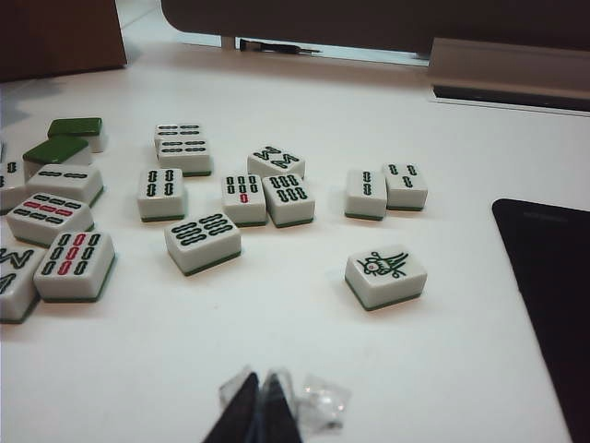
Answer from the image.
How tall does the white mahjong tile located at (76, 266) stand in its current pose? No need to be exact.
2 cm
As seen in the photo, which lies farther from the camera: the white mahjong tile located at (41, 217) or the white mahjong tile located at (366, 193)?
the white mahjong tile located at (366, 193)
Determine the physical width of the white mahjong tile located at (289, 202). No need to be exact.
4 cm
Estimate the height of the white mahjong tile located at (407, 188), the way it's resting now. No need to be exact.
2 cm
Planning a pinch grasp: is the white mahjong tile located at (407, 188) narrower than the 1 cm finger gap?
no
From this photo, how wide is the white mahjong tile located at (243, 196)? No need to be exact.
3 cm
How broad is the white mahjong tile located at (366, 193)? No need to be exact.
3 cm
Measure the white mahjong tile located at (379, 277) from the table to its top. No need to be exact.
2 cm
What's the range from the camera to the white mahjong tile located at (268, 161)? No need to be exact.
37 cm
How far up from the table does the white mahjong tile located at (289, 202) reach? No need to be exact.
2 cm
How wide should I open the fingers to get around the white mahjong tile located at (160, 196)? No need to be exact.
3 cm
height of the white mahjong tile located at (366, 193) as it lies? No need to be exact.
2 cm
